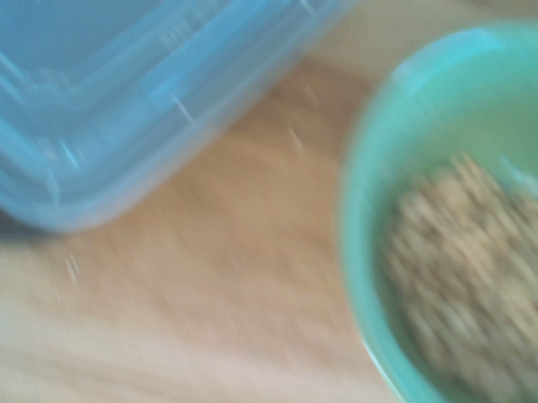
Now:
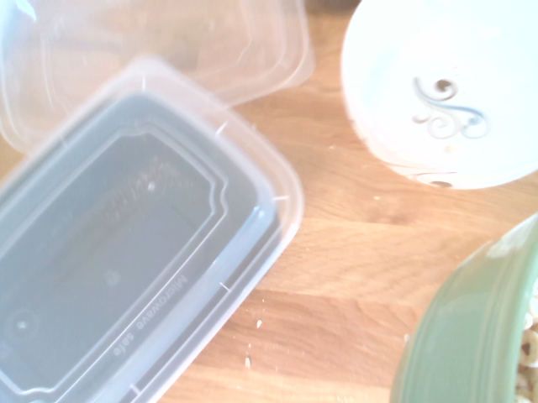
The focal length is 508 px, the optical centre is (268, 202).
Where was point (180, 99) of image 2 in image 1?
out of view
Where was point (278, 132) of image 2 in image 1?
out of view
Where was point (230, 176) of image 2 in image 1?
out of view
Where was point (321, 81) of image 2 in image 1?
out of view
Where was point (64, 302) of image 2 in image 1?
out of view
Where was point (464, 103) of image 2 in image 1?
out of view
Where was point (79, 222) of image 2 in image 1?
out of view
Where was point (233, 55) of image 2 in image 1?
out of view
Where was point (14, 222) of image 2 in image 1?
out of view
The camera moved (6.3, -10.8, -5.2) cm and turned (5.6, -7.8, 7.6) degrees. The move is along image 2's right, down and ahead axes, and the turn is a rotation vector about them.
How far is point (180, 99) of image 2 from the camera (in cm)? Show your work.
Match in image 1: out of view, so can't triangulate
Estimated depth: about 30.4 cm
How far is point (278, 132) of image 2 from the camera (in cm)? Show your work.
Match in image 1: out of view, so can't triangulate
Estimated depth: about 34.8 cm
